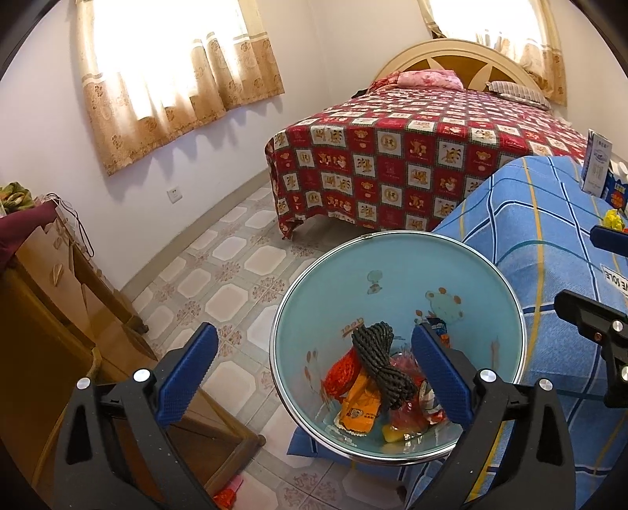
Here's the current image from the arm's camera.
[INFO] distance from camera to the light blue trash bin located at (396, 275) (centimeters): 28.7
[INFO] pixel (325, 311) depth estimate (centimeters): 27.5
[INFO] the red quilt located at (412, 164) z distance from camera (centimeters): 68.6
[INFO] pixel (320, 329) depth value (centimeters): 27.5
[INFO] depth reading for pixel (201, 194) (centimeters): 152.2
[INFO] est. distance pixel (201, 137) to the red quilt located at (412, 164) (centimeters): 138.3
